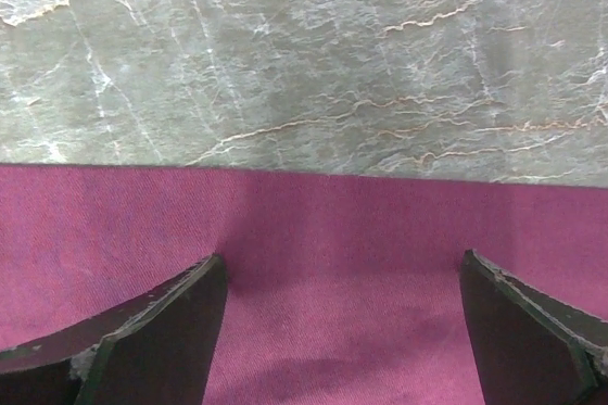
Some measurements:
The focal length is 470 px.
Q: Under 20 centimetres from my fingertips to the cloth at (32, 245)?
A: yes
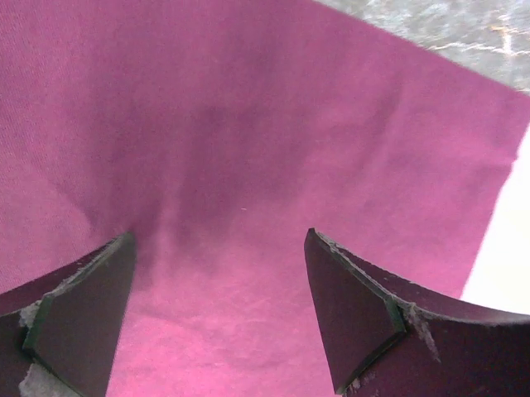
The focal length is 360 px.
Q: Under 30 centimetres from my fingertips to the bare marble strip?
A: yes
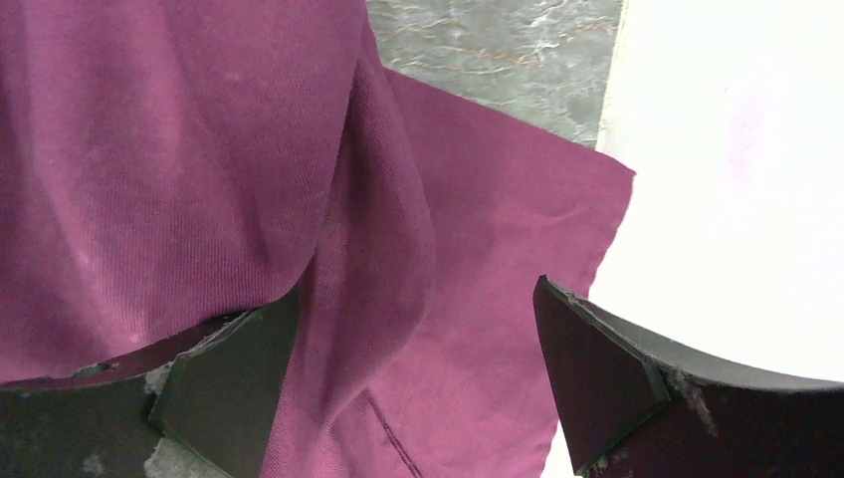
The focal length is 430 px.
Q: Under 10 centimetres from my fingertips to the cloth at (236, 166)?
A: yes
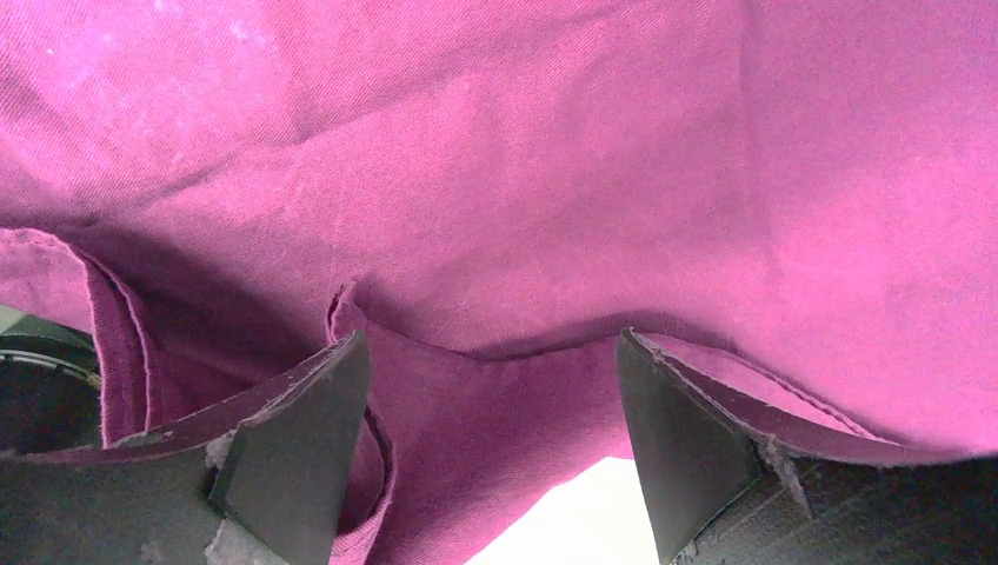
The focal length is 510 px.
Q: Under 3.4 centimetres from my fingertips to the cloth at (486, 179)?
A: no
